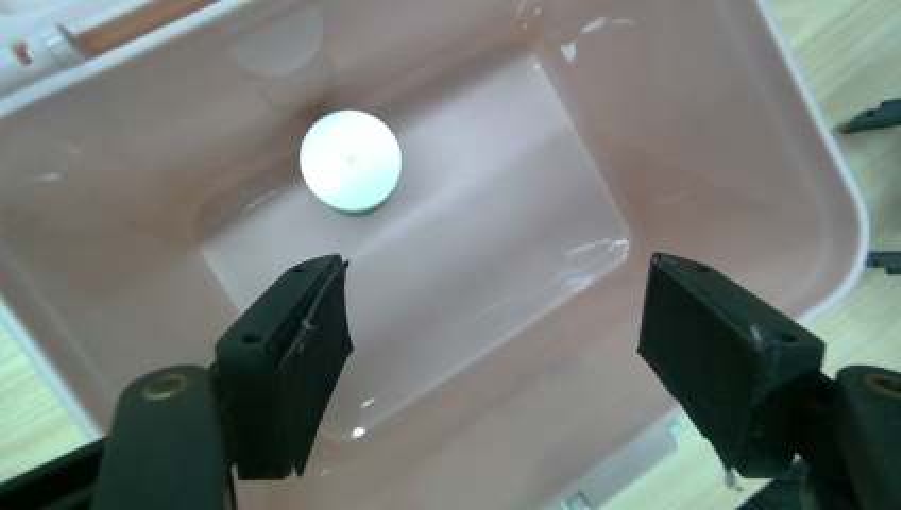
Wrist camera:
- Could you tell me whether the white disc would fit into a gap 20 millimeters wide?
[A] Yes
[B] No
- [B]
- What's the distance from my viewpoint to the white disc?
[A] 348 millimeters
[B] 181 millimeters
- [B]
